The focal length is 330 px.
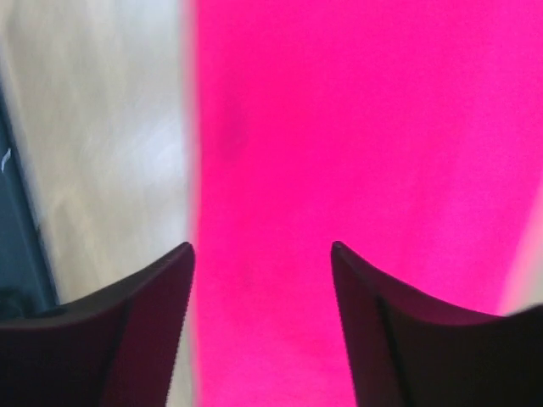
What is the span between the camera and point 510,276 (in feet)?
0.863

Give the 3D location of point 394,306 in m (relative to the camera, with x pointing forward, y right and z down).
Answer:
(0.078, 0.028, 0.024)

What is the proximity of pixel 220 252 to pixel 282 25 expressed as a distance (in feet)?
0.489

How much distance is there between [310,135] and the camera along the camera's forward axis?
0.686 feet

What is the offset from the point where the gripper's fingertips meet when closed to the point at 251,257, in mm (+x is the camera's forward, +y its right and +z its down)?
(89, -10, 17)

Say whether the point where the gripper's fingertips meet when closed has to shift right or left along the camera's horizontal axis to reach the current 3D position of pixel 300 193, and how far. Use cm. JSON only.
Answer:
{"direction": "right", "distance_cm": 2.4}

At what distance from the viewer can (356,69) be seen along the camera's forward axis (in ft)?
0.643

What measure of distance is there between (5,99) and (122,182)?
0.079 m

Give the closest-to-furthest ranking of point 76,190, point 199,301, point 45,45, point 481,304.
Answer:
point 45,45, point 76,190, point 199,301, point 481,304

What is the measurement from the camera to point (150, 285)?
9.8 centimetres

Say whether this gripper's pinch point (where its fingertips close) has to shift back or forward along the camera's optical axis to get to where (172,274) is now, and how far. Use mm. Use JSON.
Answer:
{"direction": "back", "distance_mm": 30}

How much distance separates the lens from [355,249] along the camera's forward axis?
0.785ft

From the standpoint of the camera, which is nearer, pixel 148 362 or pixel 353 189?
pixel 148 362

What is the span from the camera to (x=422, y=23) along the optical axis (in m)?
0.189

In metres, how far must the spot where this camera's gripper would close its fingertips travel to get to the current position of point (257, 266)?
0.095

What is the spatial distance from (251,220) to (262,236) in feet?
0.046

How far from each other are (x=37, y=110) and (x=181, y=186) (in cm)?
9.4

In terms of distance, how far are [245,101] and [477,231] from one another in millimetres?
189

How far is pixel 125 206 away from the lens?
221 mm

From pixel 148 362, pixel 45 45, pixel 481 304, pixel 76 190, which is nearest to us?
pixel 148 362

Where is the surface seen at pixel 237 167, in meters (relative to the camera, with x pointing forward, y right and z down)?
(0.214, -0.023, -0.024)

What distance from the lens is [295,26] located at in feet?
0.609

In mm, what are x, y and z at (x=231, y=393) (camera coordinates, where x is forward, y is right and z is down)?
(283, -37, 162)

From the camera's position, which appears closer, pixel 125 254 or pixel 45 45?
pixel 45 45

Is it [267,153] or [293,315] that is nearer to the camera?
[267,153]

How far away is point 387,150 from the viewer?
0.707ft

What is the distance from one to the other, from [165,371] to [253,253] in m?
0.131
